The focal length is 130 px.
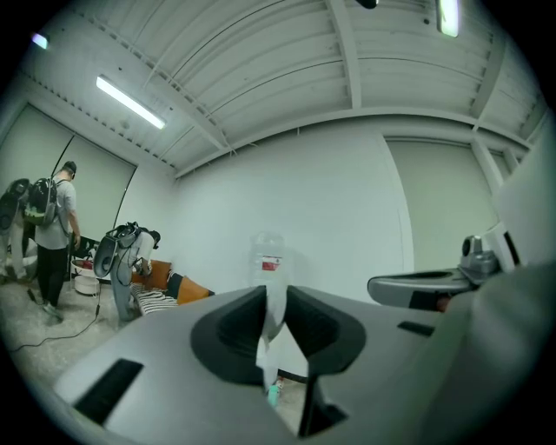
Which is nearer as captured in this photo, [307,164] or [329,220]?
[329,220]

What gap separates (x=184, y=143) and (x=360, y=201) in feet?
9.487

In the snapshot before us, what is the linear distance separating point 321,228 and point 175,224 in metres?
2.662

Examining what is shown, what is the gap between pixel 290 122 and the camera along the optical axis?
4.495 feet

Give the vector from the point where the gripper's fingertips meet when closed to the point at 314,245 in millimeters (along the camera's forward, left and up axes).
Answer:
(963, -302, -138)

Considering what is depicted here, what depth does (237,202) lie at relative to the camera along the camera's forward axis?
1.599 m

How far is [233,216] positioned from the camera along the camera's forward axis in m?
1.563

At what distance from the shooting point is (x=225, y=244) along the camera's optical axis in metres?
1.492

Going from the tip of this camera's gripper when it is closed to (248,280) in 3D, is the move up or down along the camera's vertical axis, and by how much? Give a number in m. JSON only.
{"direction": "down", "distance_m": 0.378}

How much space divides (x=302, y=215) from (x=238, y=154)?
60.97 inches

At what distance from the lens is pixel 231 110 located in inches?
54.37

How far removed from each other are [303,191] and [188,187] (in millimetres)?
2414

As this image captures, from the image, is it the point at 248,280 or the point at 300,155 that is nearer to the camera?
the point at 248,280

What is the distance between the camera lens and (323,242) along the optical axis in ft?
3.440

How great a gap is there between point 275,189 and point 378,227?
3.446 feet

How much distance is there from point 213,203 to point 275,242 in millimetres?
1347

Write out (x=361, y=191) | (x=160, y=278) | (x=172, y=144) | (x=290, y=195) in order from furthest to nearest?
1. (x=172, y=144)
2. (x=160, y=278)
3. (x=290, y=195)
4. (x=361, y=191)

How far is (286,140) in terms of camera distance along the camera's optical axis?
158.8cm

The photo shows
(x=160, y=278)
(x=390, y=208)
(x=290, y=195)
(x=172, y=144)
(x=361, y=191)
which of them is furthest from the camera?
(x=172, y=144)

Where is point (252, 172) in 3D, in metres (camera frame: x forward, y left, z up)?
(1.657, 0.342, 0.668)

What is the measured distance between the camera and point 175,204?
245.4 centimetres

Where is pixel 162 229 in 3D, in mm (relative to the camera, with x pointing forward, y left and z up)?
(2299, 2518, -134)

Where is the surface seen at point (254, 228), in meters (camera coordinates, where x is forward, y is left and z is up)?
(1.381, 0.247, -0.057)

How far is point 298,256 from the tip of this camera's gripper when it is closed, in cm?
103.2

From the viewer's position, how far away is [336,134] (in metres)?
1.304

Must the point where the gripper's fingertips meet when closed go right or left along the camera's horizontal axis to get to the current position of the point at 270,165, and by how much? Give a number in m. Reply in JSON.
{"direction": "left", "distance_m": 0.102}

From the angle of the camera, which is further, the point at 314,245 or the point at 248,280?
the point at 314,245
